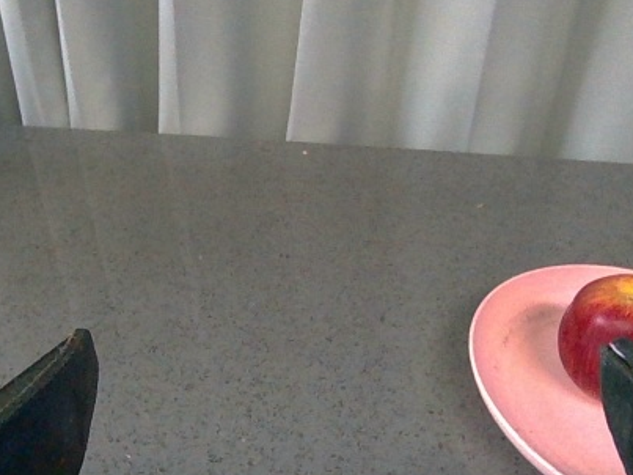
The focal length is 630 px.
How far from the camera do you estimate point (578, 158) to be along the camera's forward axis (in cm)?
74.2

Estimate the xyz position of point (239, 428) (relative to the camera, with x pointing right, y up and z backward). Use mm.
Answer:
(-47, -116, -382)

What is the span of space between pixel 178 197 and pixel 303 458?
1.106 feet

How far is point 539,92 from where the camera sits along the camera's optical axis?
2.295 ft

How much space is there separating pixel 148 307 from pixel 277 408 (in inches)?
5.63

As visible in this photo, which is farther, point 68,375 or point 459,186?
point 459,186

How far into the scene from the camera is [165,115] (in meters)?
0.739

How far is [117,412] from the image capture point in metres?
0.388

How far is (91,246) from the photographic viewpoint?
1.804 ft

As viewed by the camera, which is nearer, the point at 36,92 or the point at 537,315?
the point at 537,315

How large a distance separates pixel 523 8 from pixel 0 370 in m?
0.574

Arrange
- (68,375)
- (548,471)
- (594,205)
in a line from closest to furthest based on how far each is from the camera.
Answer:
(68,375) → (548,471) → (594,205)

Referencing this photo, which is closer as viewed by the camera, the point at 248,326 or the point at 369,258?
the point at 248,326

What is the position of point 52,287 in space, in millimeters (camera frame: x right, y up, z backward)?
(-213, -40, -496)

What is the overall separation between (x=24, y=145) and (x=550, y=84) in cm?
61.0

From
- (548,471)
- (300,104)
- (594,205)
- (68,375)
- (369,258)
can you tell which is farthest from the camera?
(300,104)

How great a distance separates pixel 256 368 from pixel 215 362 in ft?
0.095

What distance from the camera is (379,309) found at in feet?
1.588

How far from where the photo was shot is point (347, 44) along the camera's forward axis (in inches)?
26.73

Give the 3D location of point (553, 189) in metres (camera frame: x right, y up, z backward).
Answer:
(0.247, 0.050, -0.665)

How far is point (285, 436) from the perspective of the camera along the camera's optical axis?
1.243 ft

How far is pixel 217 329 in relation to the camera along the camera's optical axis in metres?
0.458

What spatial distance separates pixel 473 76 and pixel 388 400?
0.405 metres
